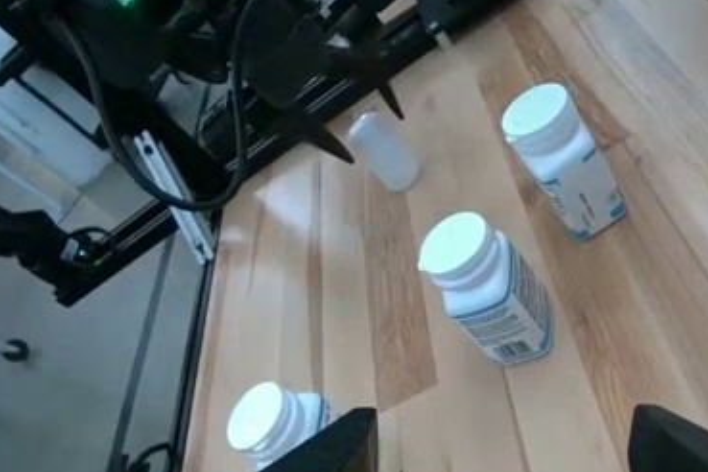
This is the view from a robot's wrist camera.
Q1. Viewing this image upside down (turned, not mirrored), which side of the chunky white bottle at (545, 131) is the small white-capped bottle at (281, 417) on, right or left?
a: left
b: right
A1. b

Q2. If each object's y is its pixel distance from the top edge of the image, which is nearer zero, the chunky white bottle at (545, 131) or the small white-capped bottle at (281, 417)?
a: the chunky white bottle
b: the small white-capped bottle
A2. a

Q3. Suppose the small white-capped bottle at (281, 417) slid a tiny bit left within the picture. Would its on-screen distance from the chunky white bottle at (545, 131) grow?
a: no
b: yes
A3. b

